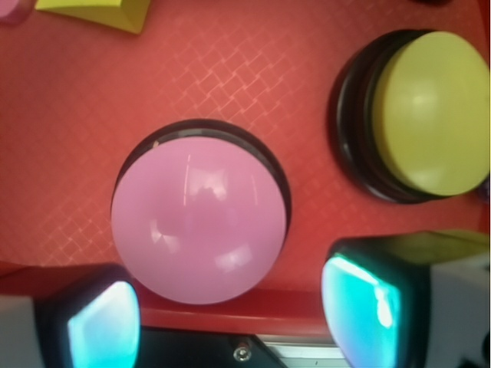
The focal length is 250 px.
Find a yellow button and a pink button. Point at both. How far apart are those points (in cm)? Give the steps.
Yellow button: at (430, 111), depth ≈ 9.6 cm
Pink button: at (198, 215), depth ≈ 9.9 cm
Gap in the image plane ≈ 10.2 cm
Depth gap = 9.9 - 9.6 = 0.3 cm
Straight-line distance = sqrt(gap in the image plane^2 + depth gap^2) = sqrt(10.2^2 + 0.3^2) = 10.2 cm
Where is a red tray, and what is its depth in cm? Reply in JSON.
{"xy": [87, 87], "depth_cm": 12.3}
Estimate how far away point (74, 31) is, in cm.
11.8
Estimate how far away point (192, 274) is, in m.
0.104
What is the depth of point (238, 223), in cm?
10.1
